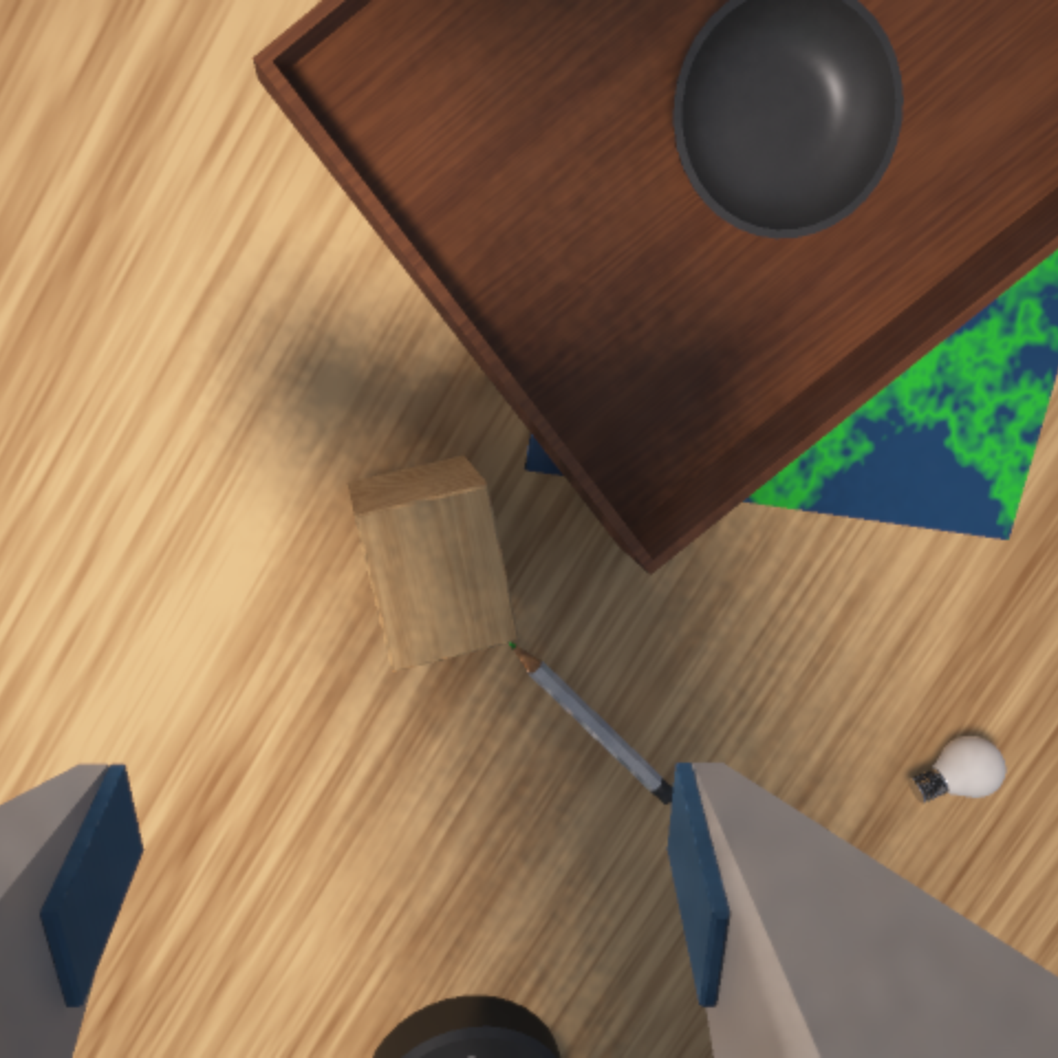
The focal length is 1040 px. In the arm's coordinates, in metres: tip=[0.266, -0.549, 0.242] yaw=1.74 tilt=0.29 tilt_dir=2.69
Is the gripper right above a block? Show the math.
Block: at (433, 563)
Where the gripper would land: (333, 430)
Error right in the picture ~ 0.030 m
Error up in the picture ~ -0.037 m
Picture right, in the arm's axes = (cos(yaw), sin(yaw)) = (cos(1.74), sin(1.74)) = (-0.168, 0.986)
Picture up, in the arm's axes = (-sin(yaw), cos(yaw)) = (-0.986, -0.168)
Move = error right * picture right + error up * picture up = 0.030 * (-0.168, 0.986) + (-0.037) * (-0.986, -0.168) = (0.031, 0.036) m
Goal = tip + move = (0.266, -0.549) + (0.031, 0.036) = (0.297, -0.513) m
Length of the move = sqrt(0.031**2 + 0.036**2) = 0.048 m
Lined up (within 0.02 m)? 0.048 >= 0.02, so no
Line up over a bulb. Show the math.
Bulb: at (962, 770)
Where the gripper would land: (333, 430)
Error right in the picture ~ 0.261 m
Error up in the picture ~ -0.152 m
Picture right, in the arm's axes = (cos(yaw), sin(yaw)) = (cos(1.74), sin(1.74)) = (-0.168, 0.986)
Picture up, in the arm's axes = (-sin(yaw), cos(yaw)) = (-0.986, -0.168)
Move = error right * picture right + error up * picture up = 0.261 * (-0.168, 0.986) + (-0.152) * (-0.986, -0.168) = (0.106, 0.283) m
Goal = tip + move = (0.266, -0.549) + (0.106, 0.283) = (0.372, -0.266) m
Length of the move = sqrt(0.106**2 + 0.283**2) = 0.302 m
Lined up to begin with (within 0.02 m)? 0.302 >= 0.02, so no
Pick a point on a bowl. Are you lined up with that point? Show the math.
Bowl: at (787, 113)
Where the gripper would land: (333, 430)
Error right in the picture ~ 0.168 m
Error up in the picture ~ 0.112 m
Picture right, in the arm's axes = (cos(yaw), sin(yaw)) = (cos(1.74), sin(1.74)) = (-0.168, 0.986)
Picture up, in the arm's axes = (-sin(yaw), cos(yaw)) = (-0.986, -0.168)
Move = error right * picture right + error up * picture up = 0.168 * (-0.168, 0.986) + 0.112 * (-0.986, -0.168) = (-0.139, 0.147) m
Goal = tip + move = (0.266, -0.549) + (-0.139, 0.147) = (0.127, -0.402) m
Length of the move = sqrt((-0.139)**2 + 0.147**2) = 0.202 m
Lined up (within 0.02 m)? 0.202 >= 0.02, so no
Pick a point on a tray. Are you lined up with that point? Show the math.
Tray: at (664, 287)
Where the gripper would land: (333, 430)
Error right in the picture ~ 0.125 m
Error up in the picture ~ 0.051 m
Picture right, in the arm's axes = (cos(yaw), sin(yaw)) = (cos(1.74), sin(1.74)) = (-0.168, 0.986)
Picture up, in the arm's axes = (-sin(yaw), cos(yaw)) = (-0.986, -0.168)
Move = error right * picture right + error up * picture up = 0.125 * (-0.168, 0.986) + 0.051 * (-0.986, -0.168) = (-0.071, 0.115) m
Goal = tip + move = (0.266, -0.549) + (-0.071, 0.115) = (0.195, -0.434) m
Length of the move = sqrt((-0.071)**2 + 0.115**2) = 0.135 m
Lined up (within 0.02 m)? 0.135 >= 0.02, so no
